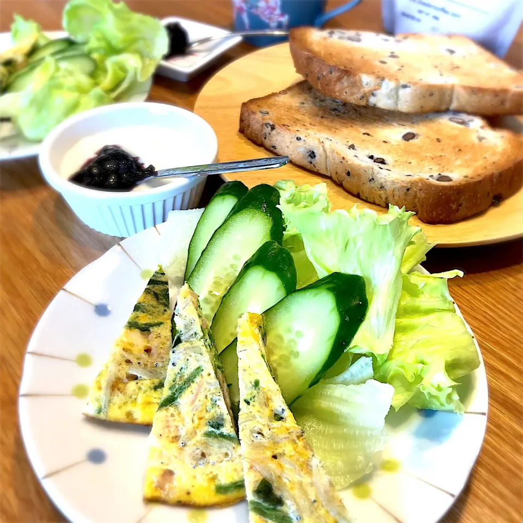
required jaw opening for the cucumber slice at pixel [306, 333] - 3.1 cm
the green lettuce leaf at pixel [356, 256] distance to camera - 29.2 cm
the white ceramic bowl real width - 9.0 cm
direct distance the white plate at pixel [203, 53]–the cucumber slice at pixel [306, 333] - 30.8 cm
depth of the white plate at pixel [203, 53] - 51.7 cm
